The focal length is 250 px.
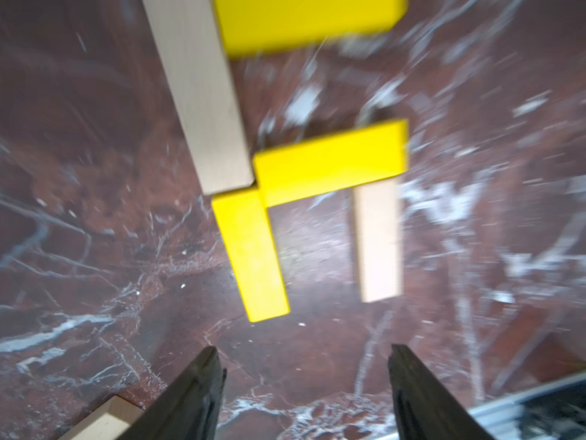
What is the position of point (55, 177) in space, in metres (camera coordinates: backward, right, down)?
(-0.150, -0.137, -0.023)

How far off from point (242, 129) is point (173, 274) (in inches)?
4.28

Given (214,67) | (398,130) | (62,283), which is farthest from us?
(62,283)

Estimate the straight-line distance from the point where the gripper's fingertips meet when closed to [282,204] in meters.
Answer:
0.10

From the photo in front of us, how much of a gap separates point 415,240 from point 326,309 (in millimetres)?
90

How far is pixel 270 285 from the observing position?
0.574 ft

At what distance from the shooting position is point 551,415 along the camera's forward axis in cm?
28.4

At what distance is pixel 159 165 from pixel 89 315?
119mm

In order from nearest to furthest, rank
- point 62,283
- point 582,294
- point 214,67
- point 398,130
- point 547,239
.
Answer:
point 214,67 < point 398,130 < point 62,283 < point 547,239 < point 582,294

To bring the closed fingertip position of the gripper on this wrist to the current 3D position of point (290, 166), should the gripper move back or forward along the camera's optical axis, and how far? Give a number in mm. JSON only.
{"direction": "forward", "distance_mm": 51}

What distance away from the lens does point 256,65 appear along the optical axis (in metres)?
0.14

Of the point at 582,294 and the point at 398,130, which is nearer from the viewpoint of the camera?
the point at 398,130

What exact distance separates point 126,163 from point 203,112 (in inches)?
2.33

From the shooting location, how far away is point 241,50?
125 mm

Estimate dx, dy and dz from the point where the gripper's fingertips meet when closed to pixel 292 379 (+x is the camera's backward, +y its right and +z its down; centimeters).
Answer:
(-13.7, -0.5, 9.0)

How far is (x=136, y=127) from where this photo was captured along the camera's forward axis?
145 mm

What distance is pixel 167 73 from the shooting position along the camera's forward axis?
0.407 feet

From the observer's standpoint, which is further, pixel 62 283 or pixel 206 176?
pixel 62 283

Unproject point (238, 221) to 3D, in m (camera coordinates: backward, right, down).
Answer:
(-0.156, -0.033, 0.001)

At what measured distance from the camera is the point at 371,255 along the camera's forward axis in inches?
6.91

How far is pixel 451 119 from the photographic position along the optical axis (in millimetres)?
161

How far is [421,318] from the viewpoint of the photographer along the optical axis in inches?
8.81

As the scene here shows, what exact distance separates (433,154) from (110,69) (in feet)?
0.66

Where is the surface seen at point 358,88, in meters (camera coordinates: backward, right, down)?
(-0.149, 0.041, -0.076)

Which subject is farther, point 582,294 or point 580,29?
point 582,294

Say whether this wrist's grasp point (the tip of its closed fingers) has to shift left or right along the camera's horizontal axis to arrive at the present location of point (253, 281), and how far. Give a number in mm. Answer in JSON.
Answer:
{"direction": "left", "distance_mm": 32}

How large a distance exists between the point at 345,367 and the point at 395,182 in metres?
0.17
